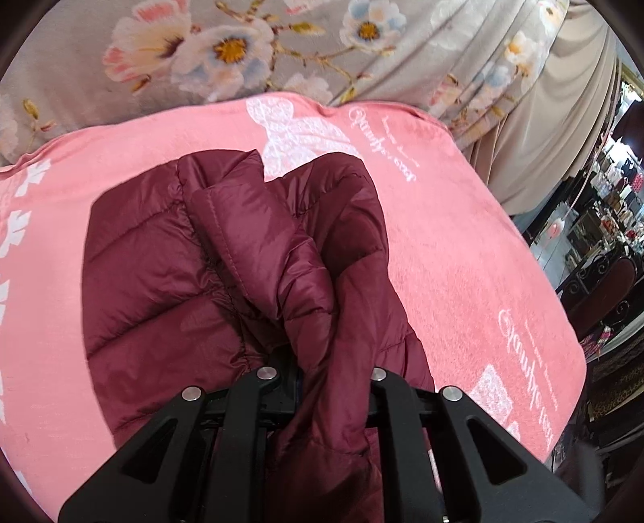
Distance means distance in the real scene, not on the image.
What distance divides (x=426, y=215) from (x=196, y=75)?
52.5cm

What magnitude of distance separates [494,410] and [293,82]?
71.7 cm

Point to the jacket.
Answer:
(201, 282)

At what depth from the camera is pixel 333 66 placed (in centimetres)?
44.2

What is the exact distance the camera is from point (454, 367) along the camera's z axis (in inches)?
9.81

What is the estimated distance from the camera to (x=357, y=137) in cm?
52.8

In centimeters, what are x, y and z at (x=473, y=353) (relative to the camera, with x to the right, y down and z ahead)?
(19.9, 12.1, 26.5)

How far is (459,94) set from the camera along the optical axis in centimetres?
53.2

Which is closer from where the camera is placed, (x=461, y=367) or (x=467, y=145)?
(x=461, y=367)

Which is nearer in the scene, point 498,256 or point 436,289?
point 436,289

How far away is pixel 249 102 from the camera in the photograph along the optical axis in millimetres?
441

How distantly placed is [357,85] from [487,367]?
0.644 metres

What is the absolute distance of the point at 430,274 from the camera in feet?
1.065

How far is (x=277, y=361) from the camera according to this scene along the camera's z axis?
88mm

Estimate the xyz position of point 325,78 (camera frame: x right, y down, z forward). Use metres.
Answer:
(0.009, -0.429, 0.468)

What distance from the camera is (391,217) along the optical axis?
37.0cm

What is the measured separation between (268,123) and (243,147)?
9.9 centimetres

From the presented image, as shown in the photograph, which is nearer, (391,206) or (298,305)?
(298,305)
